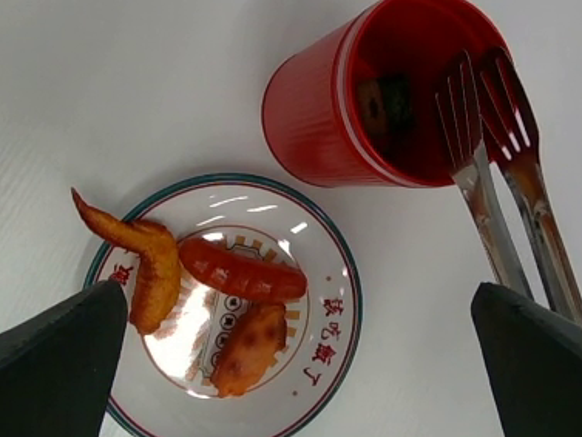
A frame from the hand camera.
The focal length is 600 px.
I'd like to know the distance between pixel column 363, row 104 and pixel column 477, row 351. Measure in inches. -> They're about 9.4 inches apart.
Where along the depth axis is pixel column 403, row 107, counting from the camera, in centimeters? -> It's 42.3 centimeters away.
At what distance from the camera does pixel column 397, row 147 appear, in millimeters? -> The depth is 430 millimeters.
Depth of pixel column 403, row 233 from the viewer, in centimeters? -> Looks like 48.4 centimeters.
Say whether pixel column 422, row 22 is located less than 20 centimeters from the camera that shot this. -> Nope.
